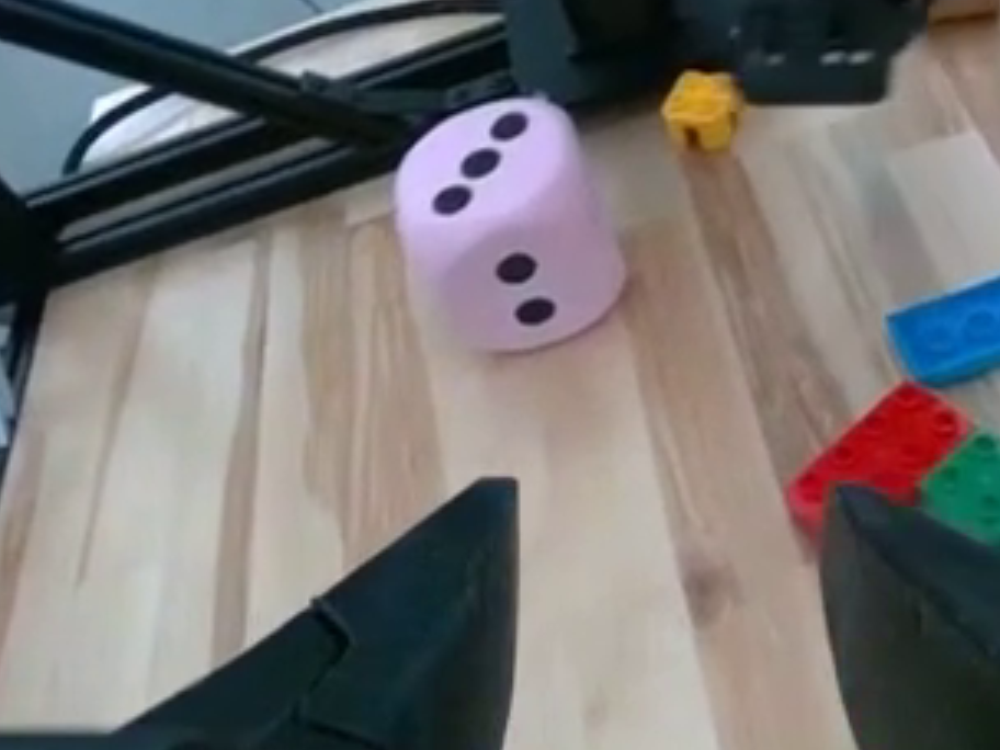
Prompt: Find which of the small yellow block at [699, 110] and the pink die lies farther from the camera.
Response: the small yellow block

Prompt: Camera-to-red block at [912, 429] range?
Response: approximately 37.6 cm

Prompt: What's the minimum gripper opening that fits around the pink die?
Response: approximately 8.0 cm

